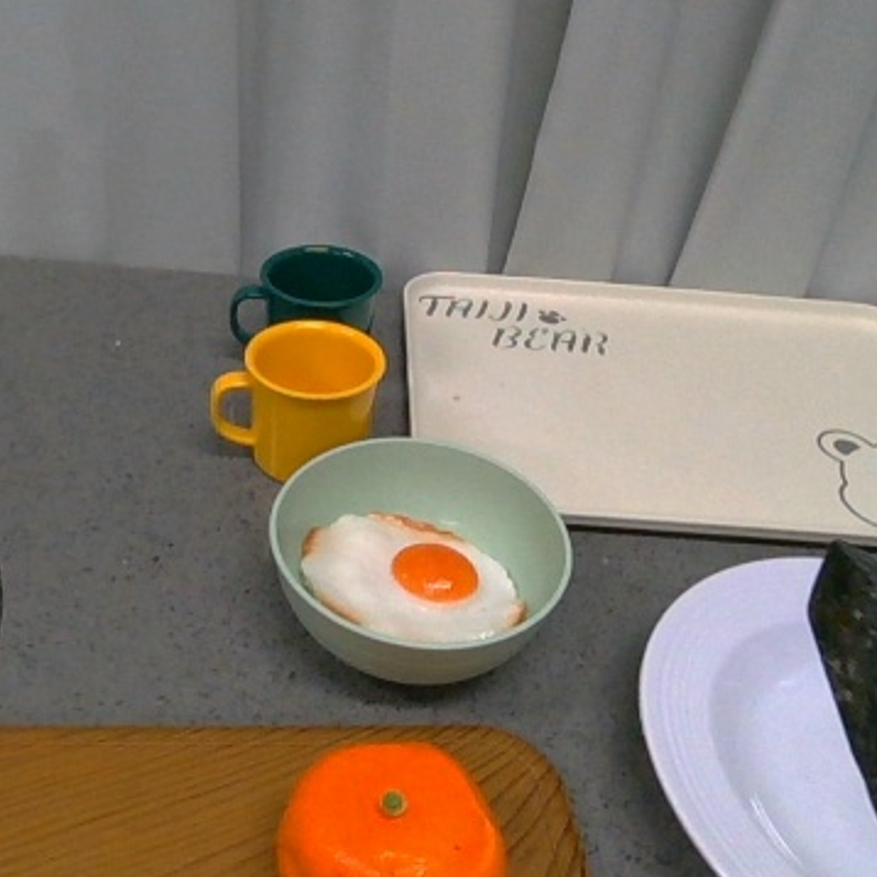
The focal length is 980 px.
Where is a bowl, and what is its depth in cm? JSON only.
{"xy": [444, 486], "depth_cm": 49.1}
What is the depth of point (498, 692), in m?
0.44
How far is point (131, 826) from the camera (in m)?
0.36
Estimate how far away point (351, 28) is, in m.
0.65
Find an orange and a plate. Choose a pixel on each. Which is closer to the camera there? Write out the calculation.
Orange: pixel (390, 836), depth ≈ 29.9 cm
Plate: pixel (743, 731), depth ≈ 40.9 cm
Compare the depths: 29.9 < 40.9
Closer: orange
